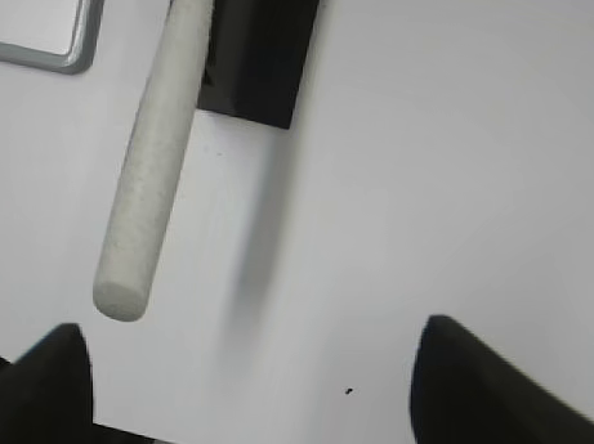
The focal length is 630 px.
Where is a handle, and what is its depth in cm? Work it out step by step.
Pixel: (150, 175)
Endpoints: (134, 128), (187, 141)
Span in pixels = √((187 − 134)² + (141 − 128)²) = 55 px
Real span ≈ 1.7 cm
Distance from the camera = focal length × real span ÷ span in pixels = 630 × 1.7 ÷ 55 = 19.5 cm
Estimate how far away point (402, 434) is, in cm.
35.2
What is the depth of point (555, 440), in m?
0.08
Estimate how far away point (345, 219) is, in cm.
34.8
